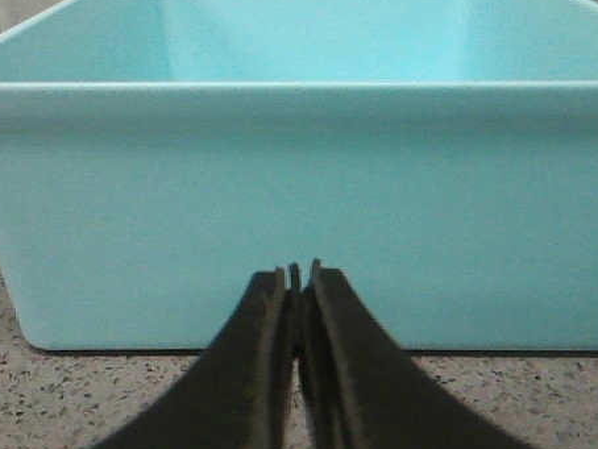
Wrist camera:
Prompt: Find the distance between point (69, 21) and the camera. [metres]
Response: 0.285 metres from the camera.

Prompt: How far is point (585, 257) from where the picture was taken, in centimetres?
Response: The depth is 20.7 centimetres.

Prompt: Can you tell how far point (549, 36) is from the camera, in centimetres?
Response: It's 31.8 centimetres away.

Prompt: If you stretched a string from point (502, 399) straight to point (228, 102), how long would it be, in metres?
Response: They're about 0.128 metres apart.

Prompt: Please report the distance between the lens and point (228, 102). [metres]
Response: It's 0.179 metres away.

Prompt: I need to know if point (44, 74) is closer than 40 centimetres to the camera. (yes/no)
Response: Yes.

